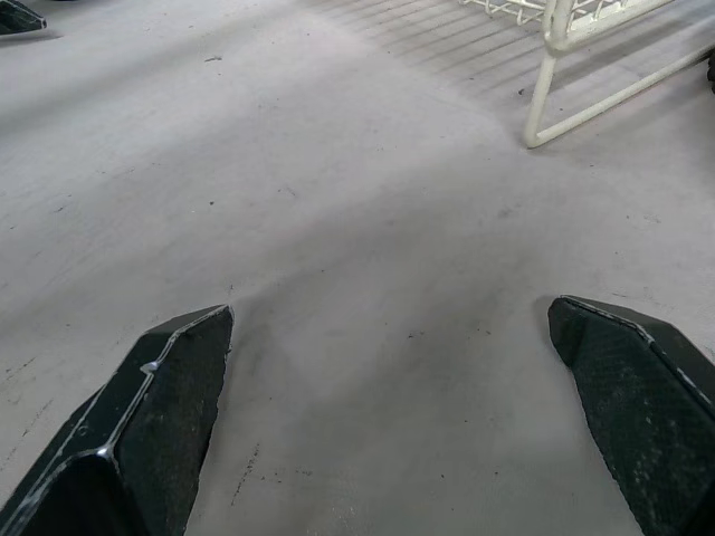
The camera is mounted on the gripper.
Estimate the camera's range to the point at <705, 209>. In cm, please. 12.2 cm, roughly.
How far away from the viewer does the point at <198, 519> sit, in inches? It's 3.2 in away.
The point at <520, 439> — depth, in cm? I'd estimate 8.8 cm.
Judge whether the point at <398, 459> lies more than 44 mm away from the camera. Yes.
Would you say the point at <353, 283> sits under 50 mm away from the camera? No.
